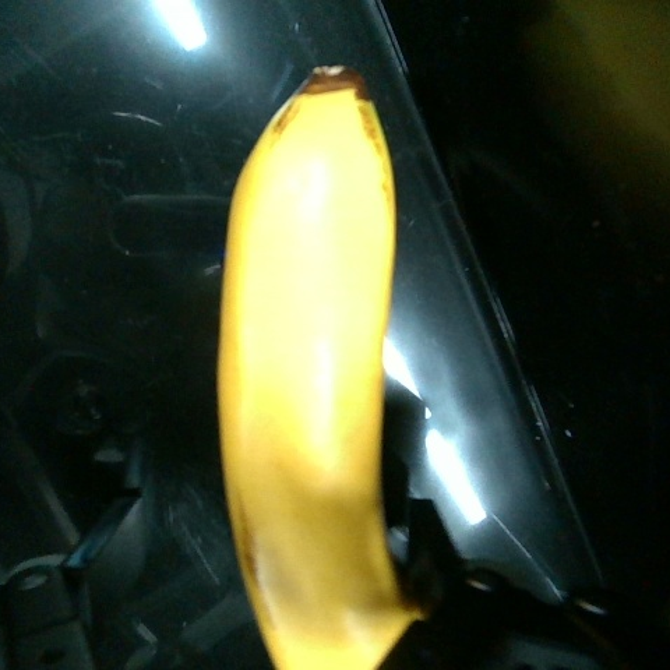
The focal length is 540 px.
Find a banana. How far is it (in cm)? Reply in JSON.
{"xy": [310, 250], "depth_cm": 10.2}
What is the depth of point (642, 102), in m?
0.106
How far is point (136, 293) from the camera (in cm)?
13.7
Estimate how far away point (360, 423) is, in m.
0.109
